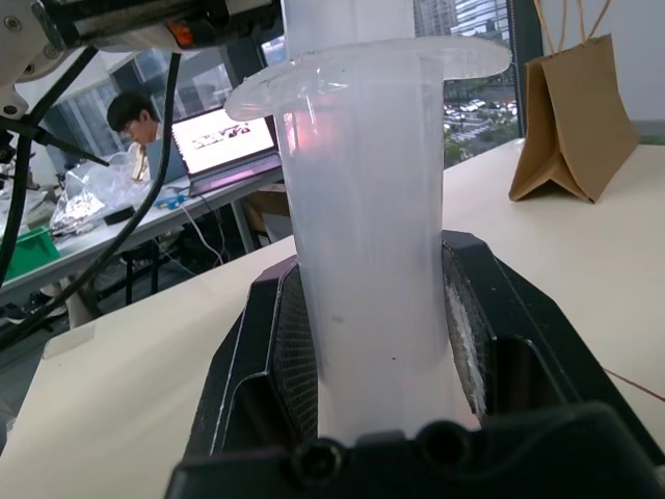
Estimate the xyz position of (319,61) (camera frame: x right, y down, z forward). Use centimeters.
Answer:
(-0.1, -3.4, 7.3)

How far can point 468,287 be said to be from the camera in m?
0.070

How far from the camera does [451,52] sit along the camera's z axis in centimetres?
7.7

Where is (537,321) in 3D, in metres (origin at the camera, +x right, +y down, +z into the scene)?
(0.033, 0.011, 0.064)

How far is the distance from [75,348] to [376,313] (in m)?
0.462

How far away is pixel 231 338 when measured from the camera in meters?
0.070

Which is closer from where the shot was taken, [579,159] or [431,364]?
[431,364]

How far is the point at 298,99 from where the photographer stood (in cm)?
7.7

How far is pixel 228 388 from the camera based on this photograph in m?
0.063

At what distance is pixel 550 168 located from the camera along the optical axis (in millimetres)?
445

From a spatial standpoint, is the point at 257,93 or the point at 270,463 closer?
the point at 270,463

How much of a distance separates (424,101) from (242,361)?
0.058 metres

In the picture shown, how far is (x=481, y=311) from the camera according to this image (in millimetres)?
65

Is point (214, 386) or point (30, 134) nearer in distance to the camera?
point (214, 386)

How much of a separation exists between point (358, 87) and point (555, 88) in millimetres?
441

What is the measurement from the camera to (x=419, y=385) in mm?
90

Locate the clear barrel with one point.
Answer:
[364,261]

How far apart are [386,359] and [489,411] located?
0.025 metres
